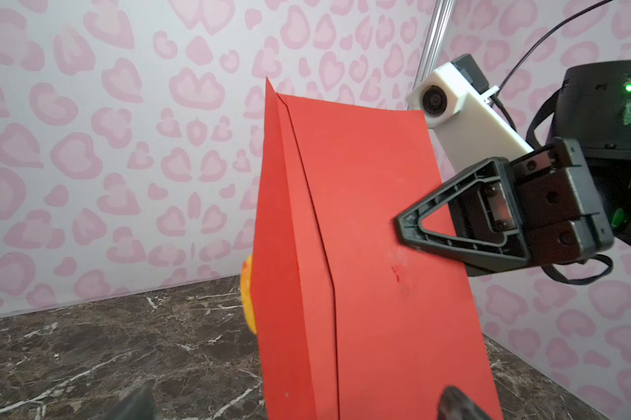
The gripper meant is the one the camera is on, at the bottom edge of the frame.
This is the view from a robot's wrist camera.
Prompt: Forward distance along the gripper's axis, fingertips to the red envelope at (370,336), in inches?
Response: Around 1.7 inches forward.

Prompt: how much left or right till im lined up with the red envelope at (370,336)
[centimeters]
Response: Best guess: 3.6 centimeters to the right.

